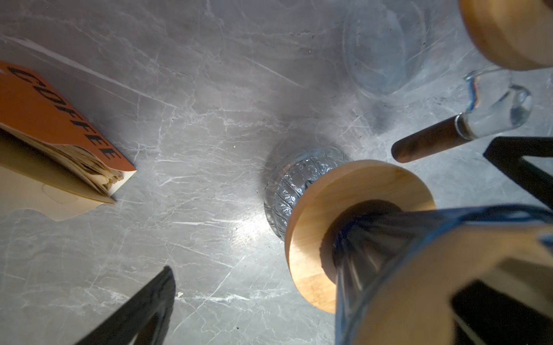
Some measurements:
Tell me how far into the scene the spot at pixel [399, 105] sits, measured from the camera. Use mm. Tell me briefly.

217mm from the camera.

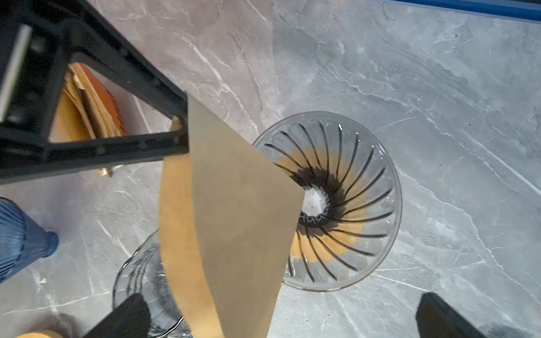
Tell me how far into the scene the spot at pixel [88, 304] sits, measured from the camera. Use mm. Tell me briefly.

361mm from the camera.

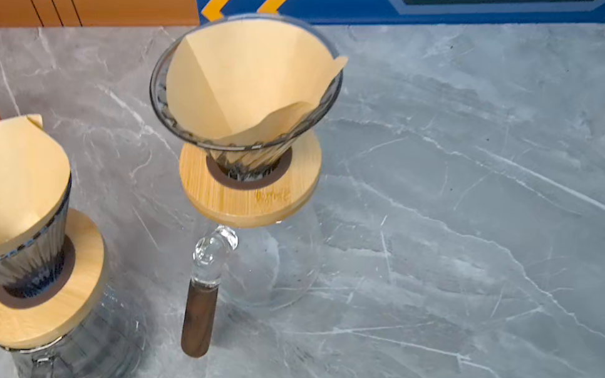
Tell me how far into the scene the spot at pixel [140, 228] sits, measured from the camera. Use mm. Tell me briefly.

402mm from the camera.

